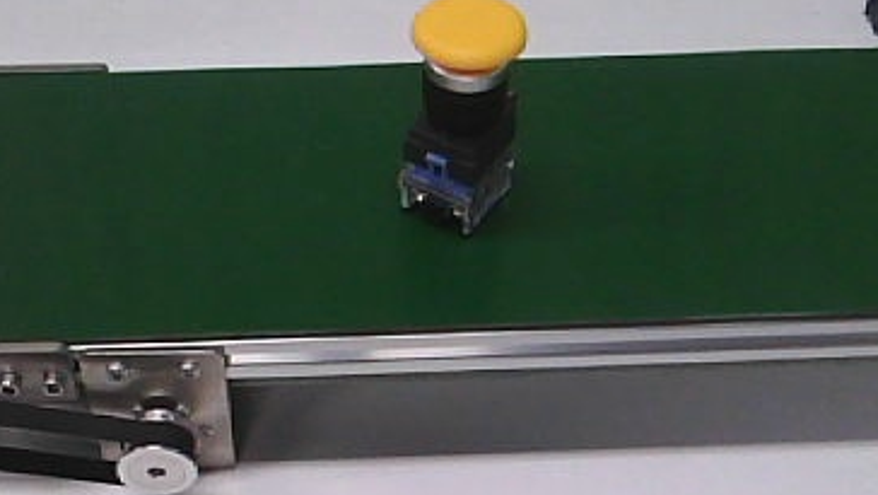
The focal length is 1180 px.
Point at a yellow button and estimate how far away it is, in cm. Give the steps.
Location: (464, 32)
Edges: (413, 33), (527, 33)
Size in the image = 527 − 413 = 114 px
True size ≈ 3.7 cm
Depth = focal length × true size ÷ size in the image = 1180 × 3.7 ÷ 114 = 38.3 cm
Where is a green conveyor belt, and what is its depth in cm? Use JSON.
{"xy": [148, 206], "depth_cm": 44.1}
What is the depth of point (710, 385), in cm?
47.9
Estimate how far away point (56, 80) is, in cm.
48.5
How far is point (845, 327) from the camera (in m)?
0.408
